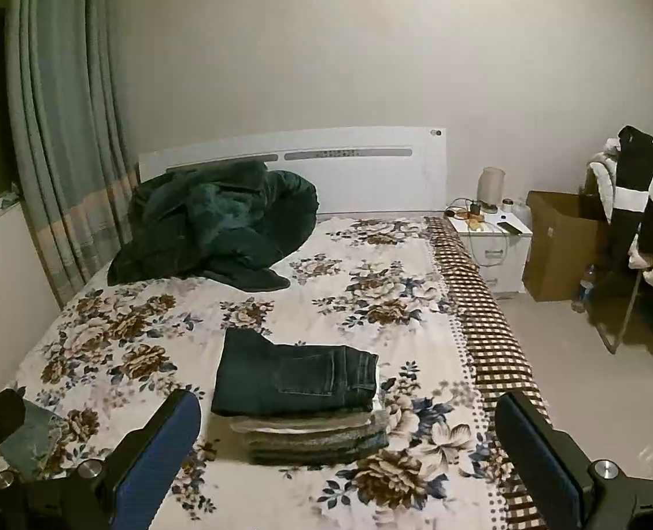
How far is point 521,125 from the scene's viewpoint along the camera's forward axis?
1.744 metres

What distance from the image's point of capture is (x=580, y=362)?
4.732ft

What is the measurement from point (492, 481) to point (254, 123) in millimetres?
1912

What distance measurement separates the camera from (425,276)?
4.321 feet

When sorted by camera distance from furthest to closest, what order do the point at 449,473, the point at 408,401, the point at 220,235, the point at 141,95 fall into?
the point at 141,95 → the point at 220,235 → the point at 408,401 → the point at 449,473

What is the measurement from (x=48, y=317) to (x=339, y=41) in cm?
202.8

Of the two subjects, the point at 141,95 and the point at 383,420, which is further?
the point at 141,95

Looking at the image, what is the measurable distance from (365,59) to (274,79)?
0.492 metres

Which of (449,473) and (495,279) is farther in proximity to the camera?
(495,279)

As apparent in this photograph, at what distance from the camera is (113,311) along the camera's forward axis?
1.211 m

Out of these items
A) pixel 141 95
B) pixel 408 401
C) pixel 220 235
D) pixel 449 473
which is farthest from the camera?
pixel 141 95

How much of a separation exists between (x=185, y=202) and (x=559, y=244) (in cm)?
190.6

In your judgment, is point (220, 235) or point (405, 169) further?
point (405, 169)

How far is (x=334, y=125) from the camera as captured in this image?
1833mm

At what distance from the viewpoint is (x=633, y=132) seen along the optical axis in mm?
1154

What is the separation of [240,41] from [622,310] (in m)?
2.674

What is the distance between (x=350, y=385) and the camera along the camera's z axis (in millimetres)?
631

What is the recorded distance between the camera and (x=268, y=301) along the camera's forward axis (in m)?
1.238

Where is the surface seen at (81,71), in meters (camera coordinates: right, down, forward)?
(-1.302, -1.044, 1.353)

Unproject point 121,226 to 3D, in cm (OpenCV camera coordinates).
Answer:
(-123.0, -25.0, 189.6)

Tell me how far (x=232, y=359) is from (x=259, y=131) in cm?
150.3

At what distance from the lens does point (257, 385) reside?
2.170 feet

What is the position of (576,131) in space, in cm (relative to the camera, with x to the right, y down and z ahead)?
(152.5, -86.4, 170.6)
